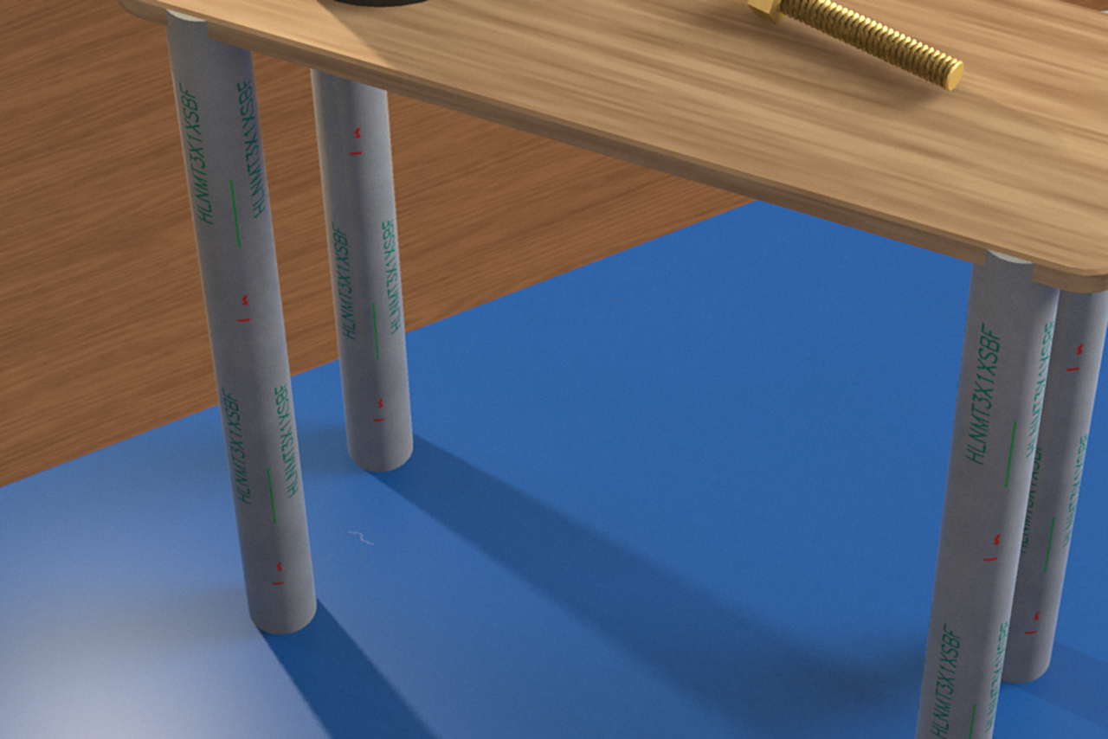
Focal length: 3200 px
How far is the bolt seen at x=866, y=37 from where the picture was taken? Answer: 77.7 cm
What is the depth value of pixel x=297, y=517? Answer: 95.3 cm
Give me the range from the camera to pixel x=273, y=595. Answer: 97.4 cm
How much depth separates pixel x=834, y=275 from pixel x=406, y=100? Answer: 130.6 cm
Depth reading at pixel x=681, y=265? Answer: 109.0 cm
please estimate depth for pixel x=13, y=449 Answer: 217.2 cm
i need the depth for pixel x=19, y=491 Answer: 102.9 cm
